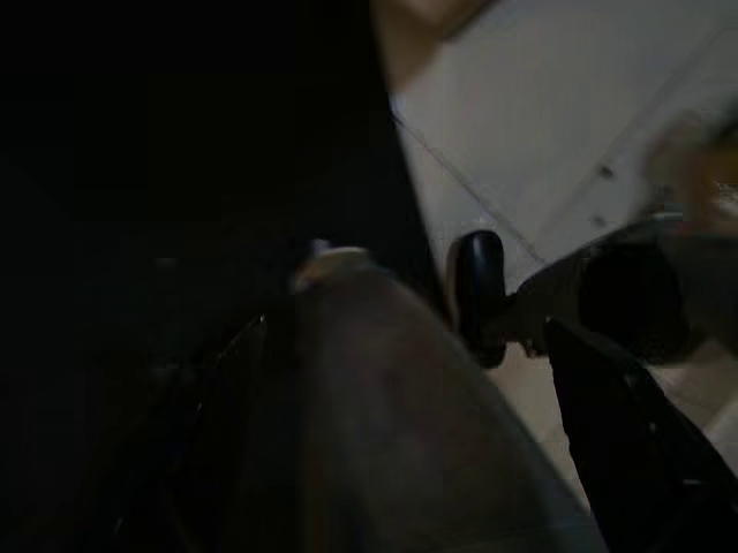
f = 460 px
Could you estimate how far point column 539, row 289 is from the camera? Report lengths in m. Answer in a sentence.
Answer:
Seen from the camera, point column 539, row 289 lies at a depth of 0.460 metres.
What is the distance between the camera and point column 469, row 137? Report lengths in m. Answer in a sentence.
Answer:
Point column 469, row 137 has a depth from the camera of 0.660 metres.
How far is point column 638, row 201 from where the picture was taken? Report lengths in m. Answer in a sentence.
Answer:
Point column 638, row 201 is at a depth of 0.718 metres.
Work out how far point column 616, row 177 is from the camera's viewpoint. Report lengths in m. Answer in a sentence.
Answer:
Point column 616, row 177 has a depth from the camera of 0.710 metres.
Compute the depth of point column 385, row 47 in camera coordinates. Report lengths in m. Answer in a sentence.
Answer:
Judging by eye, point column 385, row 47 is 0.620 metres from the camera.
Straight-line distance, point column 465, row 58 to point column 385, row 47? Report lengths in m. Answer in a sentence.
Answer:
The straight-line distance between point column 465, row 58 and point column 385, row 47 is 0.113 metres.
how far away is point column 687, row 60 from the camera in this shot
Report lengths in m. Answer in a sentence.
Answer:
The range from the camera to point column 687, row 60 is 0.698 metres.
